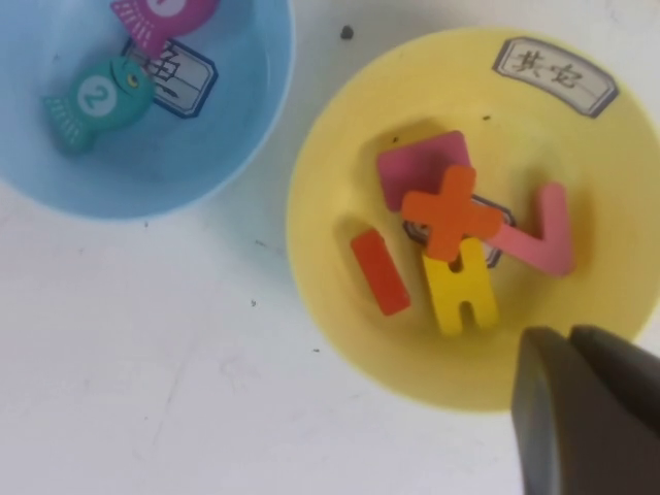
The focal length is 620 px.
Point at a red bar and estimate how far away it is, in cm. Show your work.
Position in the image: (380, 272)
Opposite edges: (362, 233), (398, 311)
Span in the image = √((398 − 362)² + (311 − 233)²) = 86 px
Actual span ≈ 3.3 cm
Distance = focal length × actual span / span in the image = 620 × 3.3 / 86 = 23.8 cm
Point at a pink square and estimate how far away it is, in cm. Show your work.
Position in the image: (413, 165)
Opposite edges: (381, 184), (468, 157)
Span in the image = √((468 − 381)² + (184 − 157)²) = 91 px
Actual span ≈ 3.3 cm
Distance = focal length × actual span / span in the image = 620 × 3.3 / 91 = 22.5 cm
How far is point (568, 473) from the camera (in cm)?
6.9
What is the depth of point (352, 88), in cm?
20.0
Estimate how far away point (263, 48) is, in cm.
24.7
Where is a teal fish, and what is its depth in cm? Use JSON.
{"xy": [95, 95], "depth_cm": 24.2}
